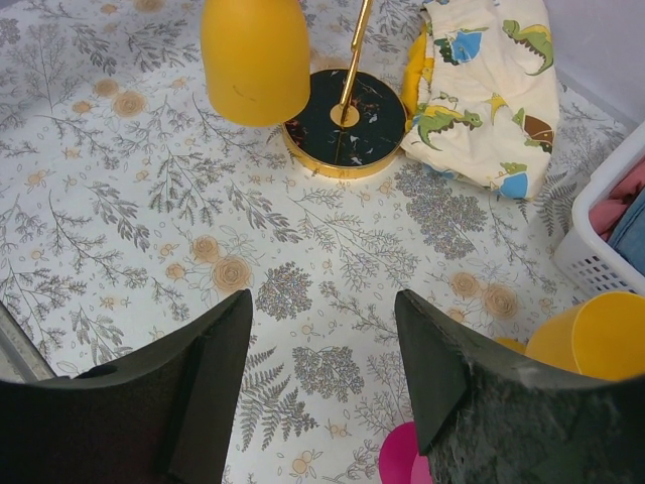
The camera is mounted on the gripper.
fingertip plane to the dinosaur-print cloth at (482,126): 32 cm
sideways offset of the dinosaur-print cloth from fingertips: 18 cm right
